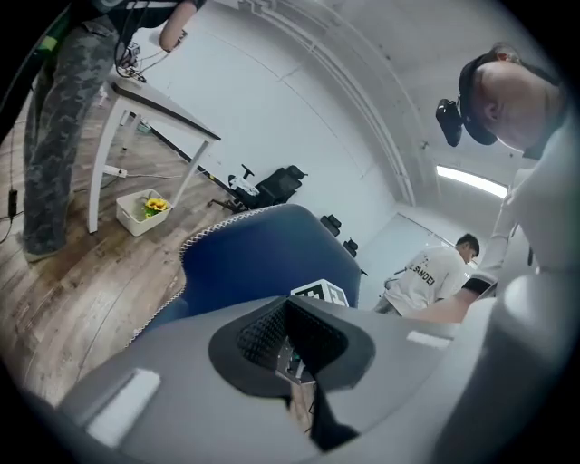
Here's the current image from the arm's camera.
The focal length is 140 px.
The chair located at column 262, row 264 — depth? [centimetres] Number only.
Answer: 26
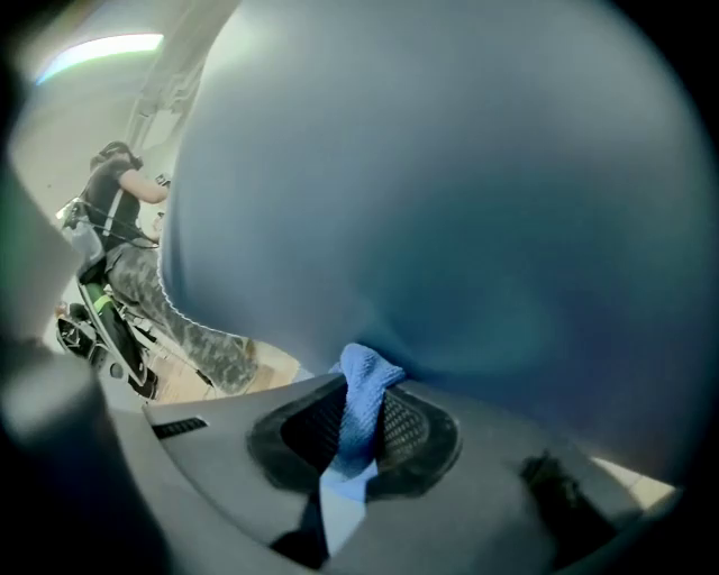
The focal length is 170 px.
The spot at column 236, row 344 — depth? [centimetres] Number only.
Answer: 82
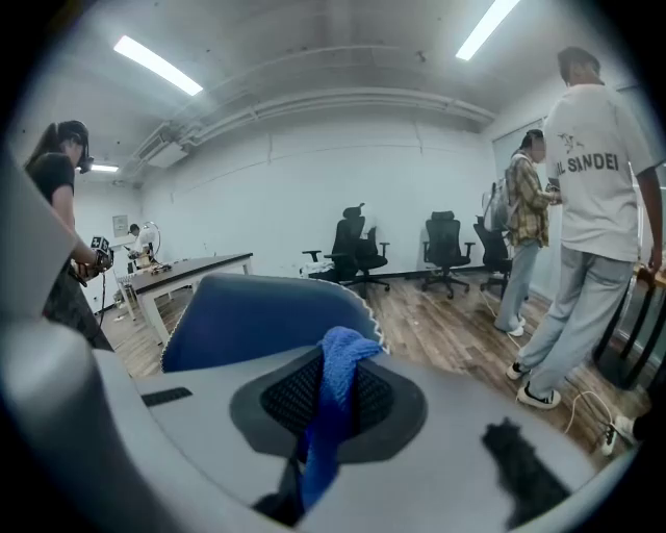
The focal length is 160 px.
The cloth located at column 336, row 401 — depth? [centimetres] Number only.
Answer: 8
